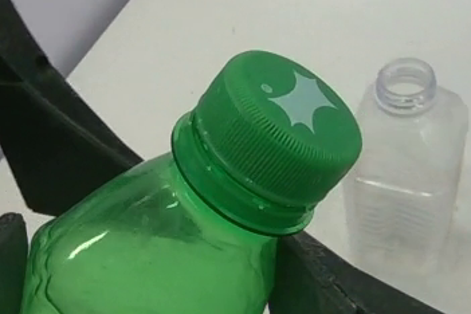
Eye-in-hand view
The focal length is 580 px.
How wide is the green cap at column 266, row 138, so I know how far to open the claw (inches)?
1.2 in

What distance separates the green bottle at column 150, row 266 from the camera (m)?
0.120 m

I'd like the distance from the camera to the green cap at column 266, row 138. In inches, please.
4.3 in

